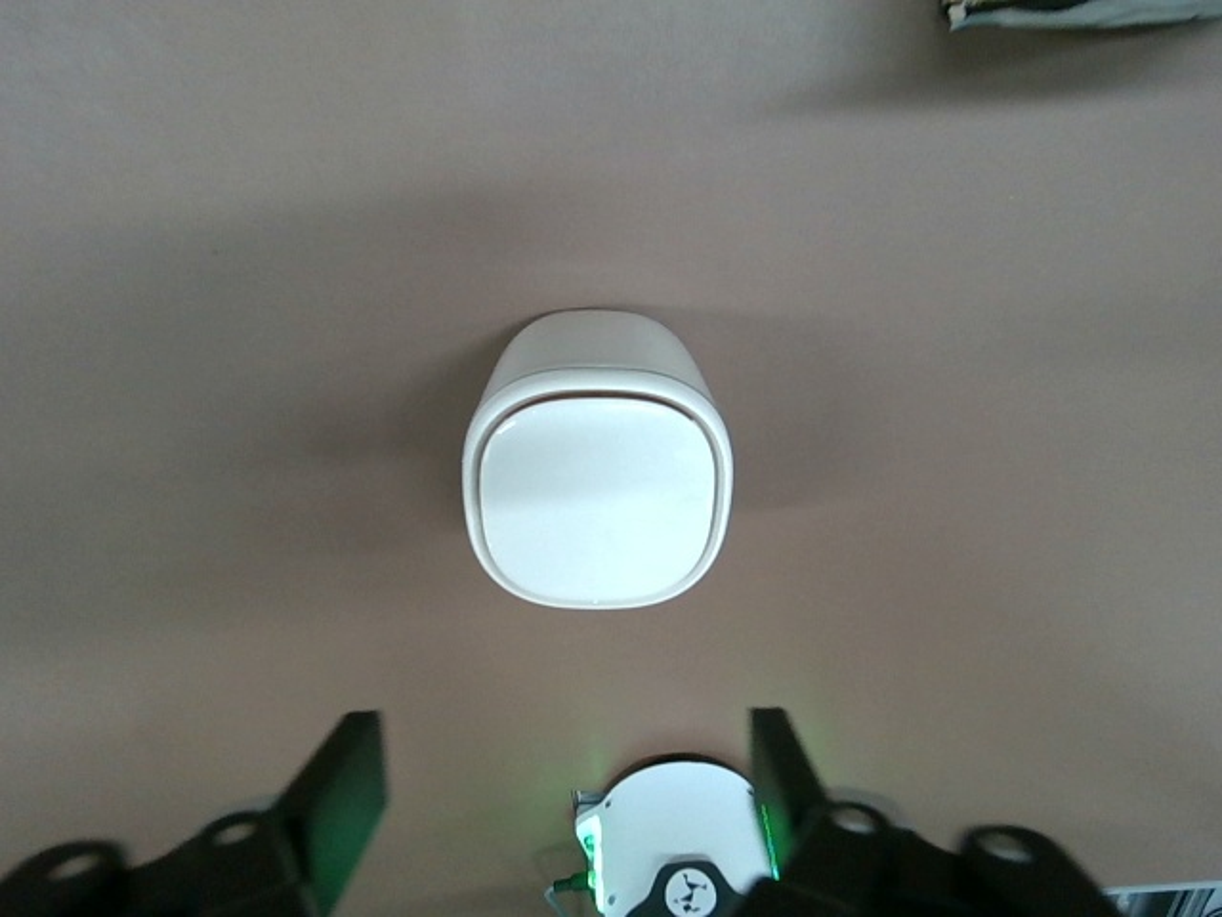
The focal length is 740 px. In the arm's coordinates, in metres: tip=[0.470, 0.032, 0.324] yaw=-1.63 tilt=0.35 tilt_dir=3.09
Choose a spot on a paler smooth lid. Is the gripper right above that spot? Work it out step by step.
Paler smooth lid: pixel (602, 501)
Going straight down, the gripper lands at: (596, 364)
Error right in the picture ≈ 0.001 m
Error up in the picture ≈ -0.065 m
Picture right, in the arm's axes = (cos(yaw), sin(yaw)) = (cos(-1.63), sin(-1.63)) = (-0.059, -0.998)
Picture up, in the arm's axes = (-sin(yaw), cos(yaw)) = (0.998, -0.059)
Move = error right × picture right + error up × picture up = 0.001 × (-0.059, -0.998) + (-0.065) × (0.998, -0.059) = (-0.065, 0.003) m
Goal = tip + move = (0.470, 0.032) + (-0.065, 0.003) = (0.405, 0.035) m
Length of the move = √((-0.065)² + 0.003²) = 0.065 m
Lined up (within 0.02 m)? 0.065 ≥ 0.02, so no
